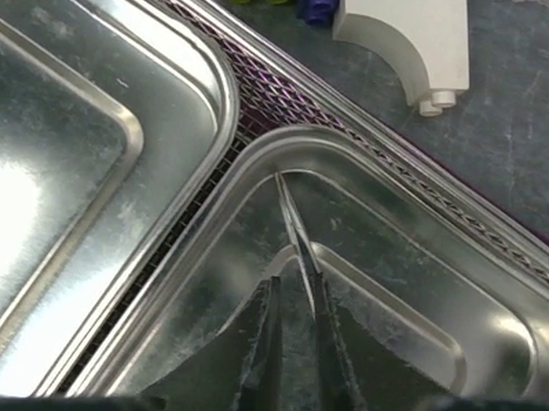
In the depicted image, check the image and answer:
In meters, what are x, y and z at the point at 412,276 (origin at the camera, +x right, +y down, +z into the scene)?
(0.057, 0.030, 0.243)

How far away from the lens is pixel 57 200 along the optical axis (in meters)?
0.237

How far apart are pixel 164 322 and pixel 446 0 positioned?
0.167 metres

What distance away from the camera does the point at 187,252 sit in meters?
0.201

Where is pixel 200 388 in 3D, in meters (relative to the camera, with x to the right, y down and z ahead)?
(-0.010, 0.025, 0.081)

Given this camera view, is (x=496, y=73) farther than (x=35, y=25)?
Yes

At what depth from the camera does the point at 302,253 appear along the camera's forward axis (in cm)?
23.9

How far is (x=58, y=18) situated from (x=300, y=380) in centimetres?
17.3

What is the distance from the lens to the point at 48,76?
24.0 cm

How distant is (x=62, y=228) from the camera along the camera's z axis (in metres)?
0.236

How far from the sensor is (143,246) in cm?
19.3

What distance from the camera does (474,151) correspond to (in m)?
0.258

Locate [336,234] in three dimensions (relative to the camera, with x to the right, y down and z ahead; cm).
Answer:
(2.6, 1.2, 24.3)

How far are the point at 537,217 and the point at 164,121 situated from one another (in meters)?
0.166

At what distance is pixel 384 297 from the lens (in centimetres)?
24.2

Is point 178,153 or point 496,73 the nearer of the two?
point 178,153

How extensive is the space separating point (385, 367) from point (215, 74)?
5.35 inches

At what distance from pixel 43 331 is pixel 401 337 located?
0.466 feet

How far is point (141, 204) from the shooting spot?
0.783 ft

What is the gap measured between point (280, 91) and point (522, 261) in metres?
0.096
